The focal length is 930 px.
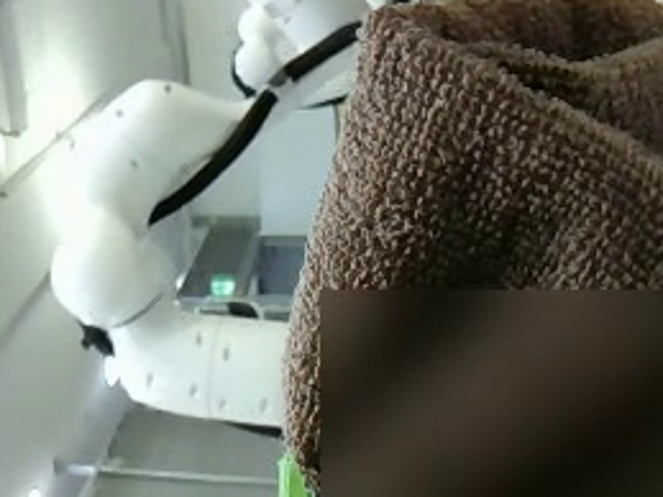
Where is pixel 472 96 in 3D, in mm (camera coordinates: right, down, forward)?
(17, -18, 107)

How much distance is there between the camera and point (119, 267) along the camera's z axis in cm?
92.4

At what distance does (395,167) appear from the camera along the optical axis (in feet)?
0.359

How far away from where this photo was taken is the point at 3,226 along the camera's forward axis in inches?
131.04

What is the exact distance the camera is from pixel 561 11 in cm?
13.0

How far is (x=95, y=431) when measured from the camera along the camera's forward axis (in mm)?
4146

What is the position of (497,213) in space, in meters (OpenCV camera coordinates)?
(0.020, -0.004, 0.109)

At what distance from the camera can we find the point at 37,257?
11.787 feet

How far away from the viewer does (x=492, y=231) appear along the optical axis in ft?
0.358

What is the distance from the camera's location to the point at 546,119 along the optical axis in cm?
10.7
